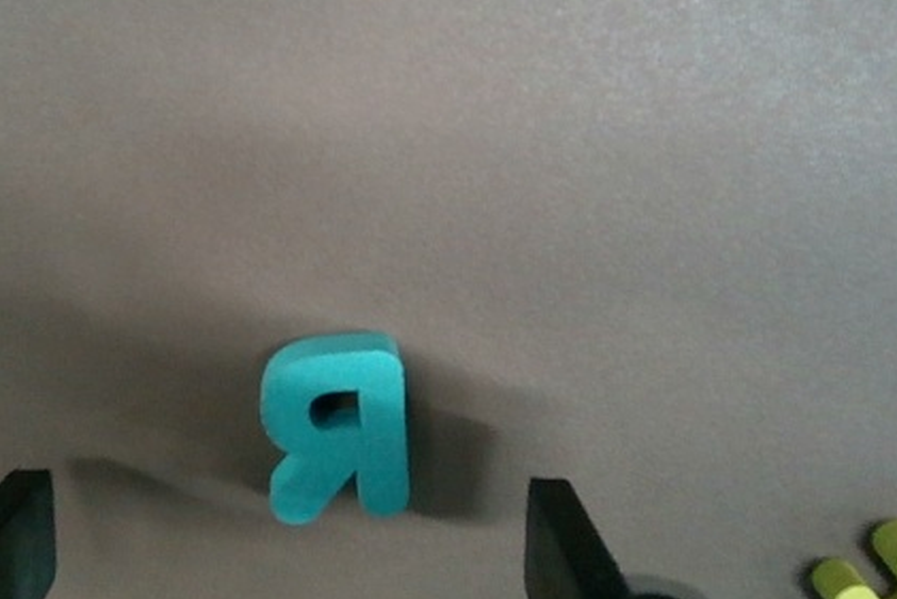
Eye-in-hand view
**The gripper tips — how far from the small teal toy letter at pixel (333, 399), in centimeters?**
roughly 3.5 centimeters

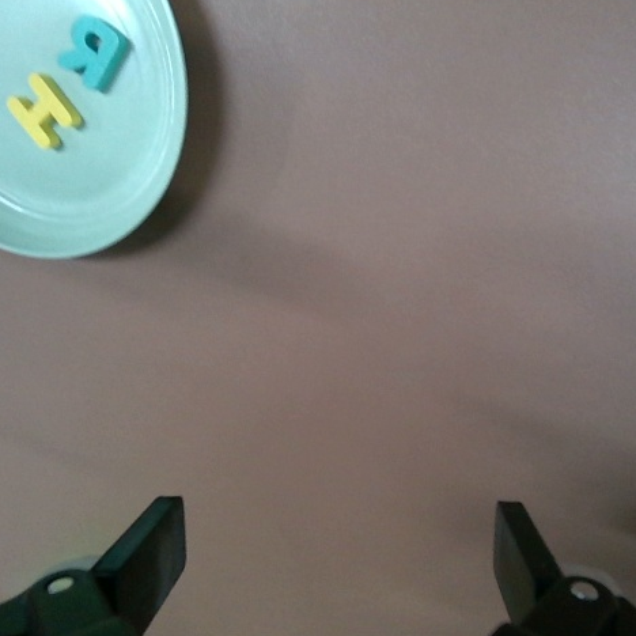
**The gripper tips — how far from the small teal toy letter at pixel (99, 53), in centimeters?**
roughly 27.7 centimeters

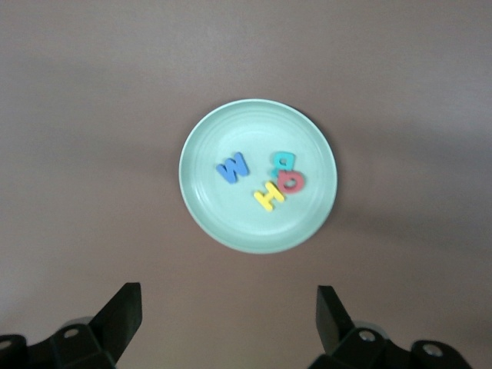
**The gripper tips — how far from the pale mint green plate at pixel (257, 128), in centimeters?**
roughly 25.2 centimeters

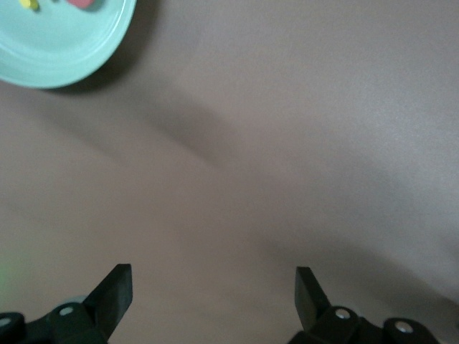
**The gripper tips — how far from the pale mint green plate at pixel (53, 46), in centimeters?**
roughly 24.5 centimeters

